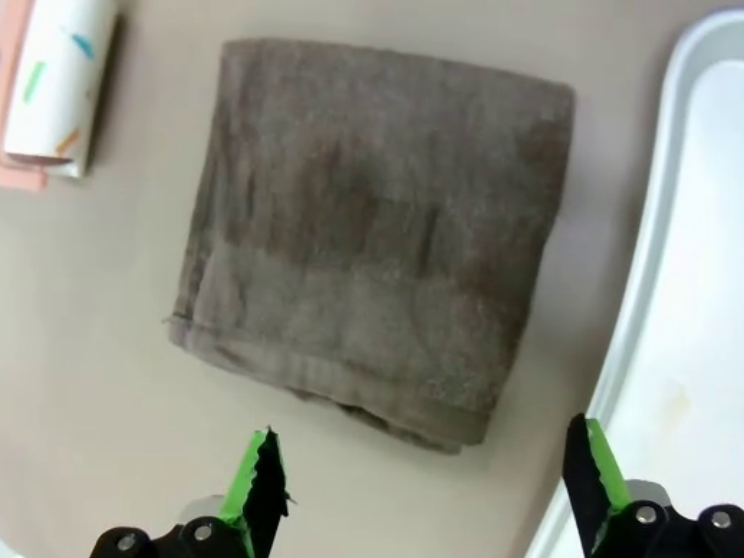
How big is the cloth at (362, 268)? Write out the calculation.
Actual size: about 15.3 cm
Edges: (336, 404), (405, 55)
Size in pixels = sqrt((405 - 336)^2 + (404 - 55)^2) = 356 px
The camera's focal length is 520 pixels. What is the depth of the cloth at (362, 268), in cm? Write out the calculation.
Depth = focal length * actual size / size in pixels = 520 * 15.3 / 356 = 22.3 cm
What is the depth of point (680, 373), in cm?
18.2
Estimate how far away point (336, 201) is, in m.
0.222
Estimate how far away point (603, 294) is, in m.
0.191
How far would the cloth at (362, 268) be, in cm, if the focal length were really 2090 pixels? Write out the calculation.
Depth = focal length * actual size / size in pixels = 2090 * 15.3 / 356 = 89.8 cm
